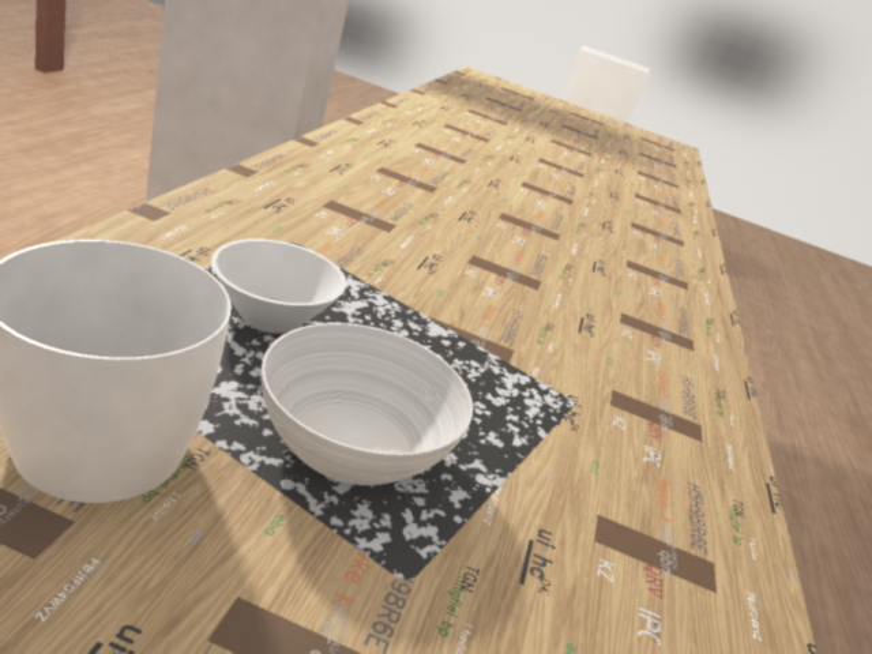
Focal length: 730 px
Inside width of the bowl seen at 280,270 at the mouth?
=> Around 104 millimetres
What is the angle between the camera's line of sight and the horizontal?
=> Around 28 deg
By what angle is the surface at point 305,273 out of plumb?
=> Around 33 deg
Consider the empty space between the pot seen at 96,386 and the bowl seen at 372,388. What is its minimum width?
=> Around 31 millimetres
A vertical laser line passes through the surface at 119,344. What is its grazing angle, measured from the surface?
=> Around 9 deg
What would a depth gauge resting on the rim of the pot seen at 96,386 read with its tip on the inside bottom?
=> Around 107 millimetres
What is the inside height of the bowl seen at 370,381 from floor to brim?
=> Around 53 millimetres
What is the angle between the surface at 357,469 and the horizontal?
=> Around 68 deg
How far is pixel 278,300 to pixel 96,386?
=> Around 297 millimetres
